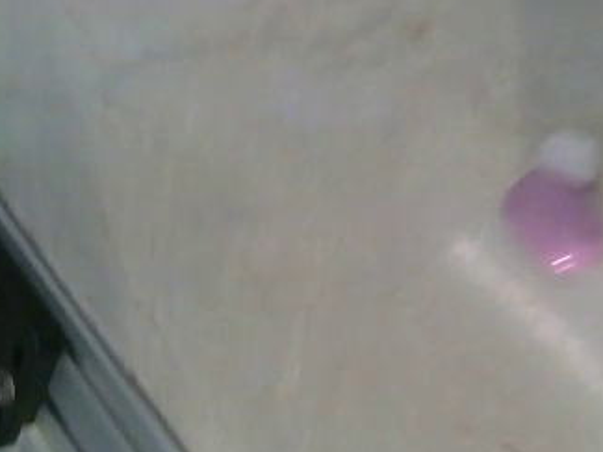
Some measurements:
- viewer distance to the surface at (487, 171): 15.7 cm
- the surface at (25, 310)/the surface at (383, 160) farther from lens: The surface at (25, 310)
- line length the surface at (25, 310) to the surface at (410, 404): 16.9 cm
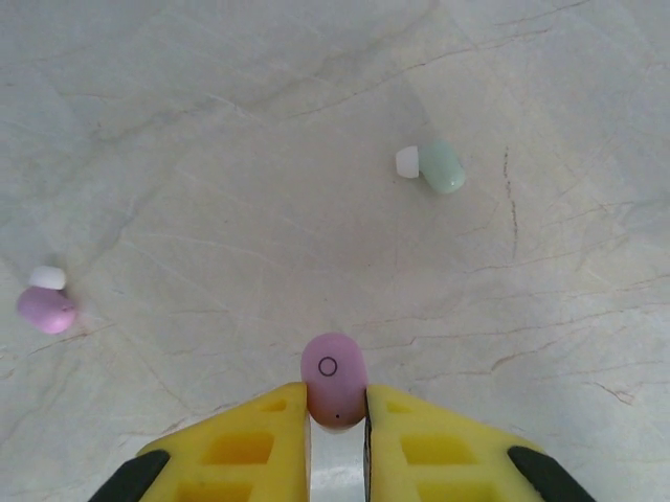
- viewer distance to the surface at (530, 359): 16.8 cm
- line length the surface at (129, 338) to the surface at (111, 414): 3.3 cm
